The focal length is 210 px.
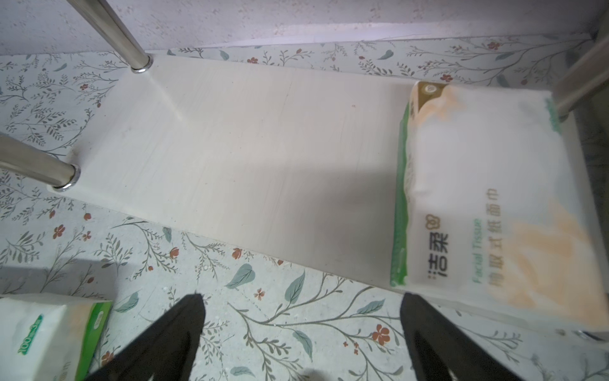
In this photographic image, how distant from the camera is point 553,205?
114 millimetres

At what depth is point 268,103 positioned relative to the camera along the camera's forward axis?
23.9 cm

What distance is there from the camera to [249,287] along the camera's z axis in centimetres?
23.3

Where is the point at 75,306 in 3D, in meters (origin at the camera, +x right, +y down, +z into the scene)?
(-0.220, 0.109, 0.207)

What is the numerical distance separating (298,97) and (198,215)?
0.506ft

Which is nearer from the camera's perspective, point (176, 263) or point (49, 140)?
point (176, 263)

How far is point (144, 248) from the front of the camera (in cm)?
26.4

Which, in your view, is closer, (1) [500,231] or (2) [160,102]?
(1) [500,231]

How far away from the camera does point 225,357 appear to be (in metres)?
0.212

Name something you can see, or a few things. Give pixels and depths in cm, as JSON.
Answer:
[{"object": "low white two-tier chrome-legged shelf", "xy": [246, 148], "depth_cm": 22.0}]

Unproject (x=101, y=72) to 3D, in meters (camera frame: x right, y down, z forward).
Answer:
(-0.379, -0.201, 0.402)

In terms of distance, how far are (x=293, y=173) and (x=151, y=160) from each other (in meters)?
0.157

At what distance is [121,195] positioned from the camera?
0.711ft

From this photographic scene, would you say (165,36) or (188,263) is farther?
(165,36)

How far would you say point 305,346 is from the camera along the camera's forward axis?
8.18 inches

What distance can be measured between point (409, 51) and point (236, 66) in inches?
10.47

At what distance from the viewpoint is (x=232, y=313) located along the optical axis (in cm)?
22.6

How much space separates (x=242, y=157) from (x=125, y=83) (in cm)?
20.8
